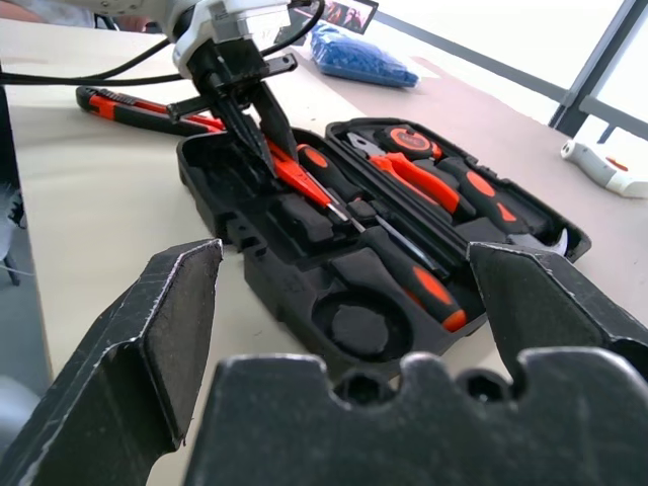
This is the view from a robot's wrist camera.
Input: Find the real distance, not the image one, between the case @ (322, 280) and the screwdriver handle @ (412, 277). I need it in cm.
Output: About 5.7 cm
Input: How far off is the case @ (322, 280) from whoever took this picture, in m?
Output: About 0.250 m
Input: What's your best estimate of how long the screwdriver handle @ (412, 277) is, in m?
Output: About 0.090 m
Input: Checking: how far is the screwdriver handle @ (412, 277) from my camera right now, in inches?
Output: About 10.0 in
